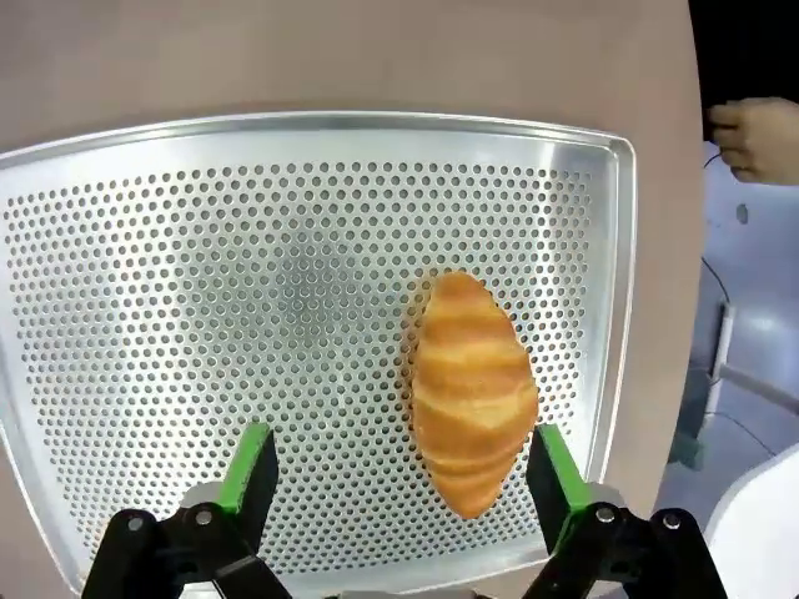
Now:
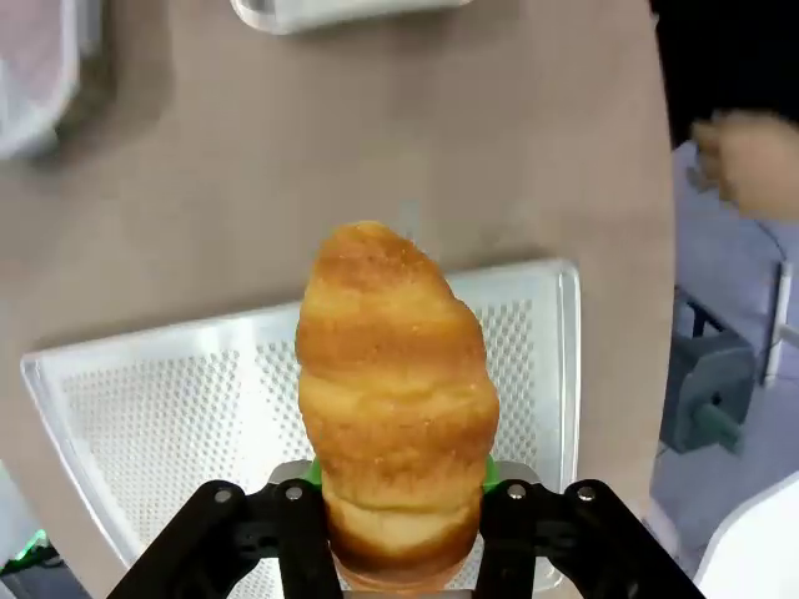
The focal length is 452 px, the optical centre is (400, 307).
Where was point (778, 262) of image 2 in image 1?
[722, 304]
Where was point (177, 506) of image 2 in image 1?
[116, 409]
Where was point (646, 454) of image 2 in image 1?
[675, 387]
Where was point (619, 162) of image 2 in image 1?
[660, 71]
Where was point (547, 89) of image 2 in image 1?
out of view
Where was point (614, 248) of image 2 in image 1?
[657, 145]
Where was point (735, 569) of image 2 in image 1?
[728, 560]
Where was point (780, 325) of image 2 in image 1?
[721, 364]
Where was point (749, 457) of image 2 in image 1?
[686, 496]
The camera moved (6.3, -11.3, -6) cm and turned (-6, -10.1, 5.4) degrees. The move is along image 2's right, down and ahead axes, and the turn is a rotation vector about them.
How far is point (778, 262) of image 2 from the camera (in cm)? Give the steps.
Same point in image 1: (722, 304)
Lens distortion: too large to triangulate
Estimated depth ≈ 124.4 cm
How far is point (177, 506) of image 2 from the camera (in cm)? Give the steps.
Same point in image 1: (116, 409)
Lens distortion: too large to triangulate
Estimated depth ≈ 31.0 cm
